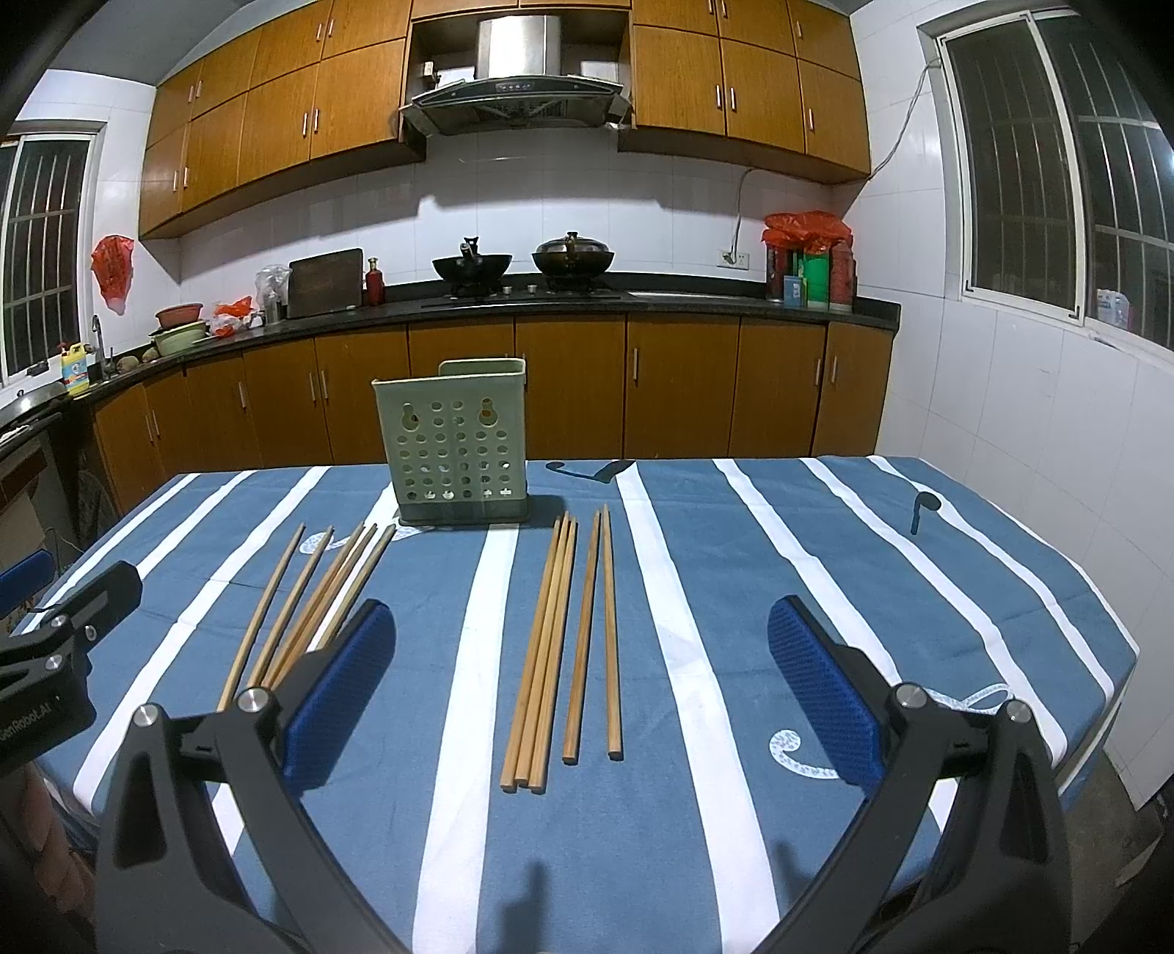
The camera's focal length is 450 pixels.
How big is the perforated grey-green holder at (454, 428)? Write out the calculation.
Actual size ≈ 15.9 cm
Opposite edges: (448, 360), (455, 524)
Size in pixels = √((455 - 448)² + (524 - 360)²) = 164 px
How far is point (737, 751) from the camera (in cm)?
20.4
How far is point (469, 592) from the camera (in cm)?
33.1
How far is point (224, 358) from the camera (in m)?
1.382
